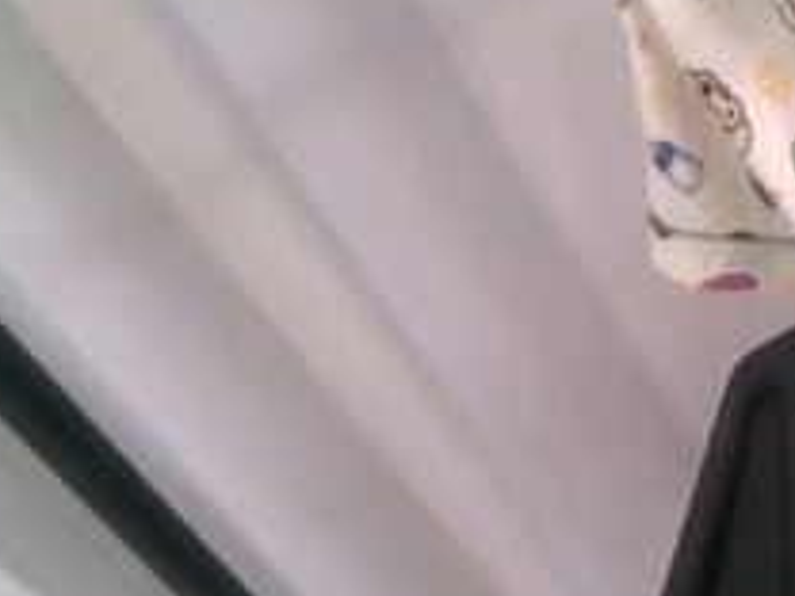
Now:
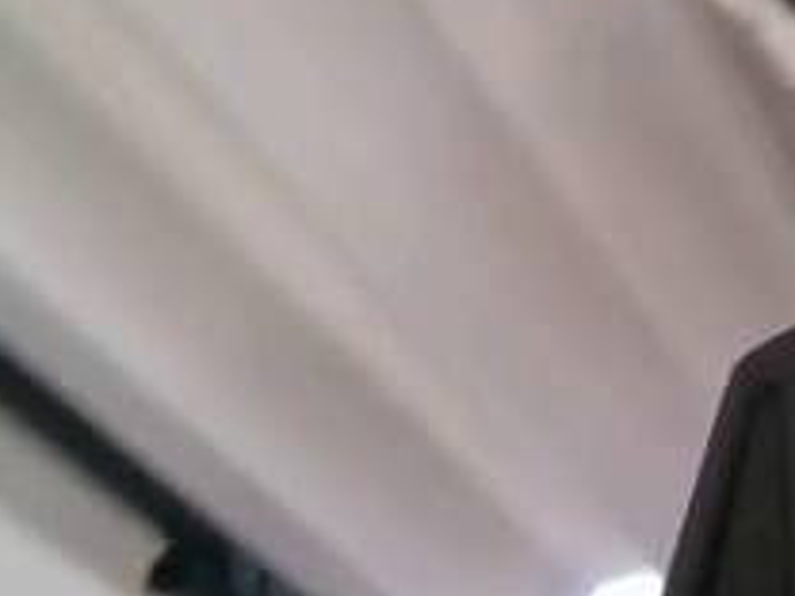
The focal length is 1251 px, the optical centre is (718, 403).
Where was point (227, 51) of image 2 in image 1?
[409, 286]
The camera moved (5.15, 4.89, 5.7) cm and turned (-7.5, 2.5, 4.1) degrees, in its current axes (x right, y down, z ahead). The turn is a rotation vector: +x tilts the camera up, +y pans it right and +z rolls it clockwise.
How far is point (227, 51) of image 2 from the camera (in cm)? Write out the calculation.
Same point in image 1: (409, 286)
Lens distortion: small
With the camera's turn undone = (409, 286) rotated by (7.5, -2.5, -4.1) degrees = (330, 141)
Disparity in x = 330 - 227 = 103 px
Pixels from centre = 330 - 718 = -388 px
Depth = (focal length * move right - pixels from centre * move ahead) / disparity = (1251 * 5.15 - (-388) * 5.7) / 103 = (6442.65 - (-2211.6)) / 103 = 8654.25 / 103 = 84.0 cm
